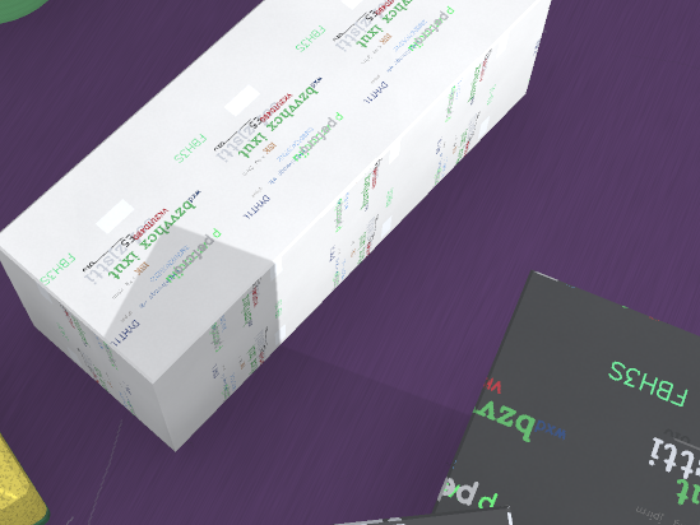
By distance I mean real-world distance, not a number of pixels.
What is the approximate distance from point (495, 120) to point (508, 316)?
0.263 feet

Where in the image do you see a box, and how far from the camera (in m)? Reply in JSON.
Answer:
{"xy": [272, 170], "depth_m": 0.425}

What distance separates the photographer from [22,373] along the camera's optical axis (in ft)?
1.54

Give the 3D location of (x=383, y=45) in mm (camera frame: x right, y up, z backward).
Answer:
(11, 73, -445)

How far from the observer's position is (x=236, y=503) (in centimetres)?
45.3

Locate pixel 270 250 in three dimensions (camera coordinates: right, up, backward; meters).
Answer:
(-0.024, 0.004, -0.413)

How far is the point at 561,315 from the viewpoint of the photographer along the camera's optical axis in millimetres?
344

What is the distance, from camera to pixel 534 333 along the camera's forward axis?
13.45 inches

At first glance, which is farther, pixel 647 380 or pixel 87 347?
pixel 87 347

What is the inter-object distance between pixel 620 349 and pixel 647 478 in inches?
1.35

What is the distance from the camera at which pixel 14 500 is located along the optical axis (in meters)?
0.41

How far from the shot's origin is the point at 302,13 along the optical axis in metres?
0.45

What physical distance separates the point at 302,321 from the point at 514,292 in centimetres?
7.9

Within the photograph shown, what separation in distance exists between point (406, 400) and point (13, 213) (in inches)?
6.34

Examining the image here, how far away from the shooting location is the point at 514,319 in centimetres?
34.3

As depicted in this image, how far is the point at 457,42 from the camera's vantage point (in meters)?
0.45
